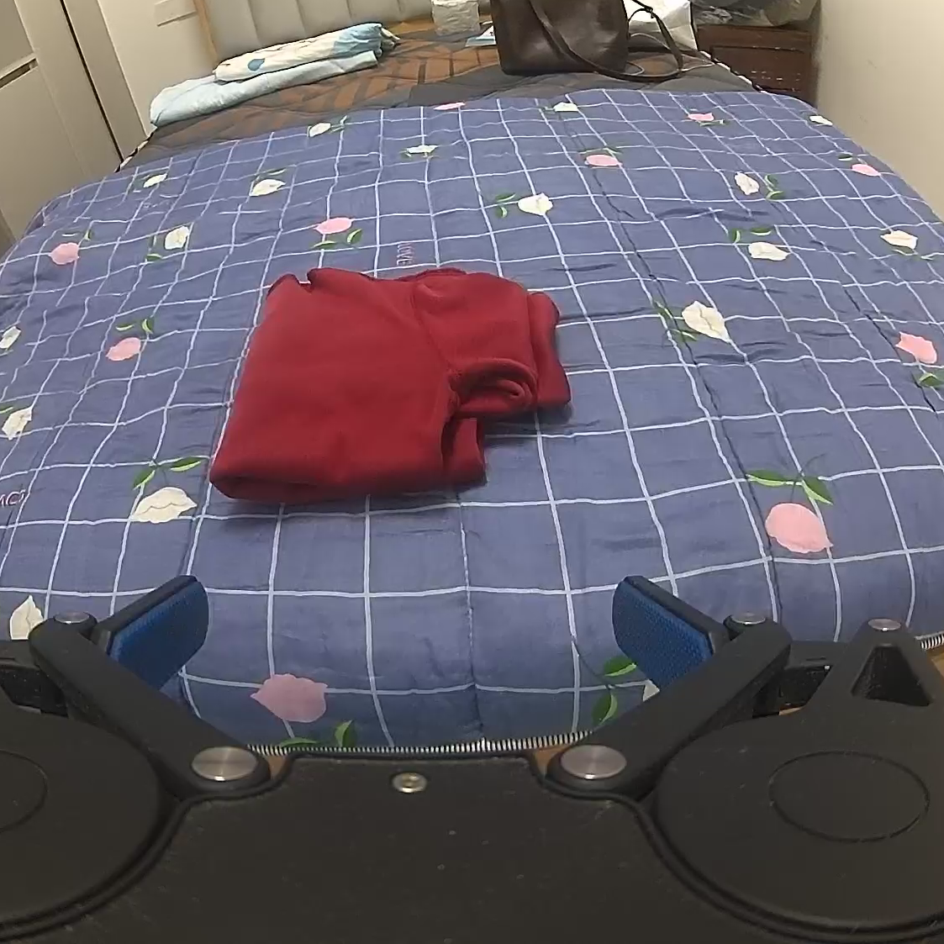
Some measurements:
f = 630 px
Find the distance between the dark bag at pixel (x=550, y=31) and the camera. Measure in meters. A rough figure will do. Leave out the unit.
1.15
Am I right that the red garment at pixel (x=367, y=384) is wider than 0.13 m?
Yes
